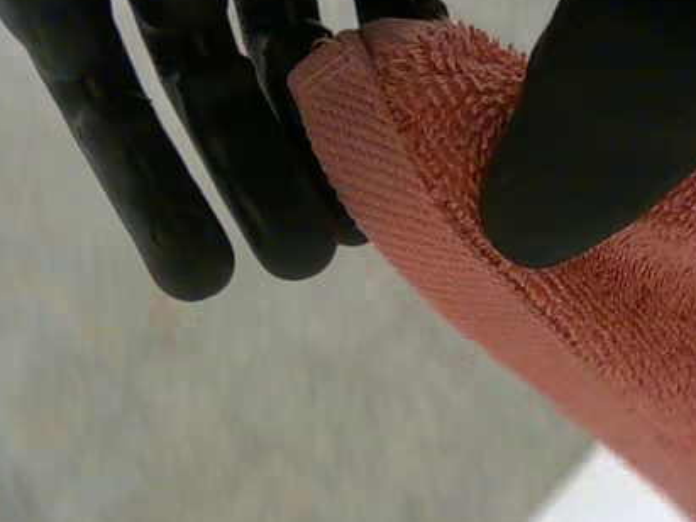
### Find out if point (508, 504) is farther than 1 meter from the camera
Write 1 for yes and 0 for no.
0

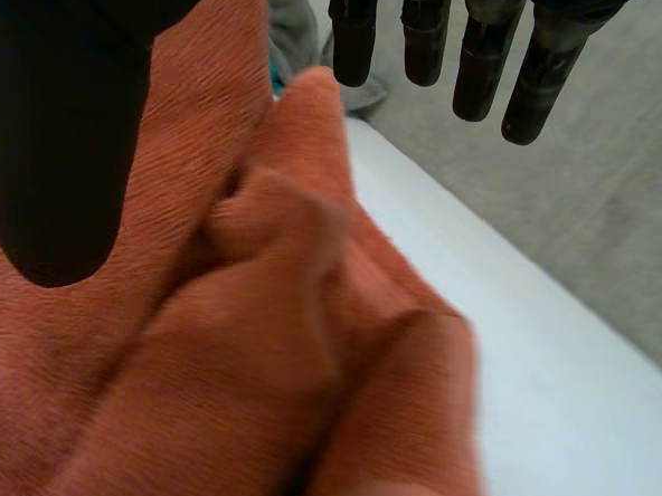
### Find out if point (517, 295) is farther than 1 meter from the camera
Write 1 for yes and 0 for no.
0

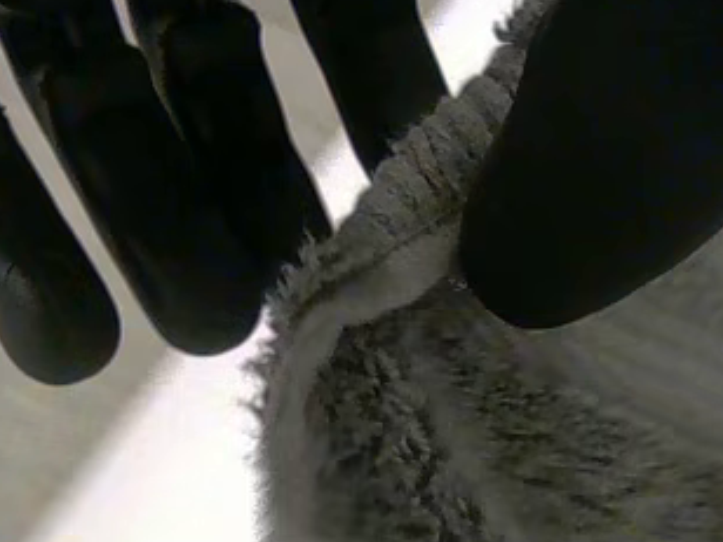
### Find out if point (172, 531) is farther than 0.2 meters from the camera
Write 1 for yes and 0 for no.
1

